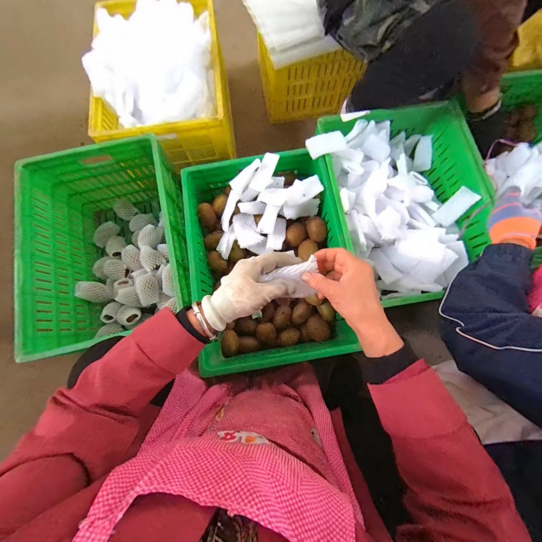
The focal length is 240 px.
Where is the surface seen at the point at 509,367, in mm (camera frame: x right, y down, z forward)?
(340, 138, 343)

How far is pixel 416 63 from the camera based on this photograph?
58.5 centimetres

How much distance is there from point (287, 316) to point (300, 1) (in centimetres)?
94.2

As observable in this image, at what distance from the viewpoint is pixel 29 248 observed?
558 millimetres

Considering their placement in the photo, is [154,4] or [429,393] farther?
[154,4]

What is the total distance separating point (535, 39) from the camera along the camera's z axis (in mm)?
716

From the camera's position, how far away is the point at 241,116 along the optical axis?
1.19 metres

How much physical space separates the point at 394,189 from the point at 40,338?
0.90 meters

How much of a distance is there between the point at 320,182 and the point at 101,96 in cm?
63.3

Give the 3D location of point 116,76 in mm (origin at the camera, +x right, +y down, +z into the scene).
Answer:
(-409, -515, 634)

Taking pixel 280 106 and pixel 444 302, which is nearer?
pixel 444 302

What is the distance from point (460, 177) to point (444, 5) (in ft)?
1.16

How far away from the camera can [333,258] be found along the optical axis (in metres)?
0.33

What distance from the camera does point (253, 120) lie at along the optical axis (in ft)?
3.96

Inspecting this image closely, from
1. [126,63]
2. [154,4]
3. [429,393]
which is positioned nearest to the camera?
[429,393]

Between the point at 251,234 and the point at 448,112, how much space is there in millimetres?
603

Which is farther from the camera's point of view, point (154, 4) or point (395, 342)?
point (154, 4)

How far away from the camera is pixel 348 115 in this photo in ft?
1.98

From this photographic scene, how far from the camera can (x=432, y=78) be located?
591mm

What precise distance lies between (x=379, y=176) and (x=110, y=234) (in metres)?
0.82

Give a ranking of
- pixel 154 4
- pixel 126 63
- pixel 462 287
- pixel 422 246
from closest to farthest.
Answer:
1. pixel 462 287
2. pixel 422 246
3. pixel 126 63
4. pixel 154 4

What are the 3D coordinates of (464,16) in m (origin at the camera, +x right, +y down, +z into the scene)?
(0.398, -0.525, 0.495)

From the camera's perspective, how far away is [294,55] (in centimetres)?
71.0
